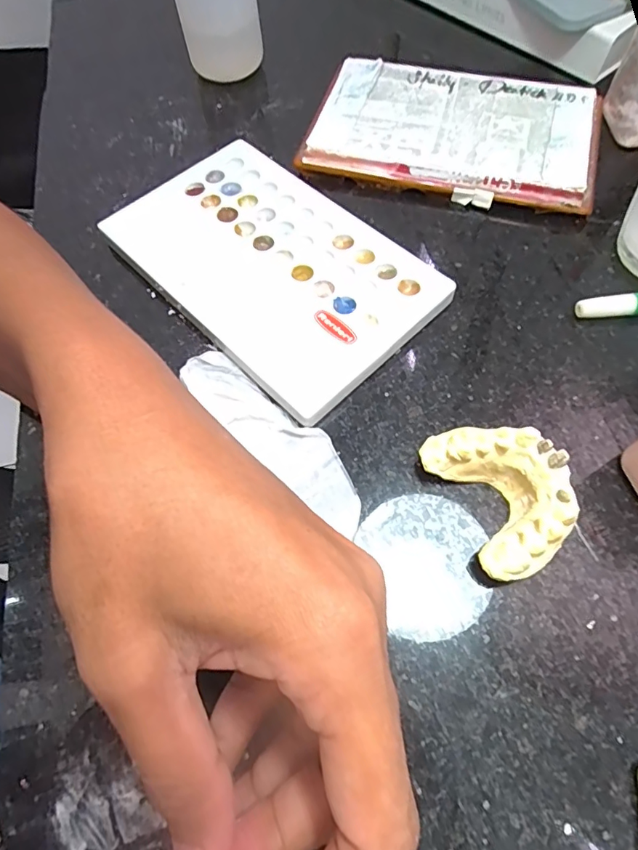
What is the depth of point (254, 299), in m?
0.223
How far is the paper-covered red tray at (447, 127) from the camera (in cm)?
25.9
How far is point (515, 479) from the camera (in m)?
0.156
